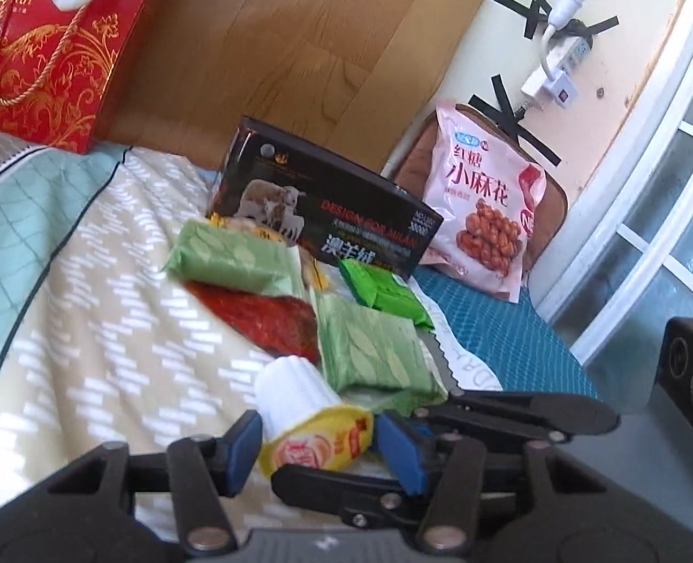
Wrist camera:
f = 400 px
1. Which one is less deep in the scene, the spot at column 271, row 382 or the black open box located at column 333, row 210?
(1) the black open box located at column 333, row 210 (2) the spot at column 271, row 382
(2)
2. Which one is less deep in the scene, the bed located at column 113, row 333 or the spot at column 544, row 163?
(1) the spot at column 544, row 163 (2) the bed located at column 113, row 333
(2)
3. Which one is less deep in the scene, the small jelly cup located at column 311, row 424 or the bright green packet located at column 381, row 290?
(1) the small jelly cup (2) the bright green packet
(1)
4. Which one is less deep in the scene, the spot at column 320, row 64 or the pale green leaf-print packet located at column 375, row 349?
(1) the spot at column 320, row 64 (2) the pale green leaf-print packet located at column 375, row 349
(2)
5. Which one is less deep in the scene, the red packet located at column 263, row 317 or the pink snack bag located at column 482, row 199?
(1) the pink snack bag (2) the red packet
(2)
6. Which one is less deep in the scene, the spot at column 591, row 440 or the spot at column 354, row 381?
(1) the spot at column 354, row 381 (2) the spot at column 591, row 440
(2)
